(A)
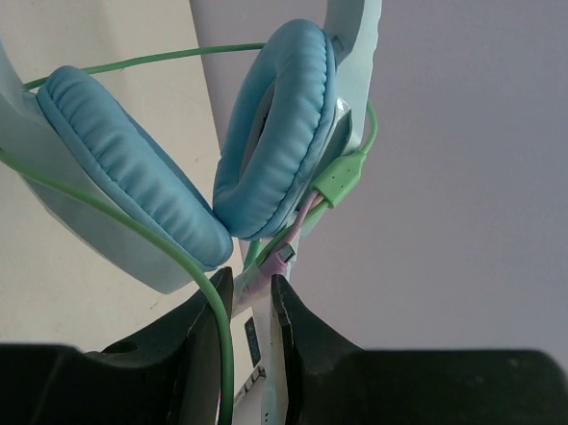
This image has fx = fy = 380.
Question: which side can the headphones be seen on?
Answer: left

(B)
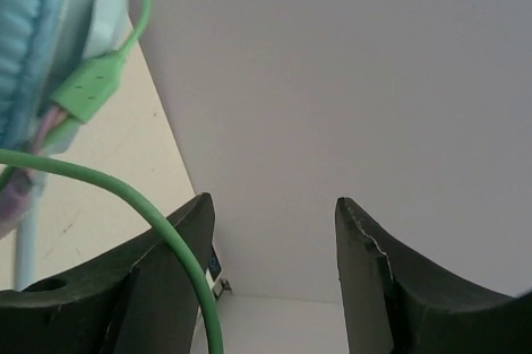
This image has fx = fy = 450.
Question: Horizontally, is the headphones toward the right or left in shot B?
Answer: left

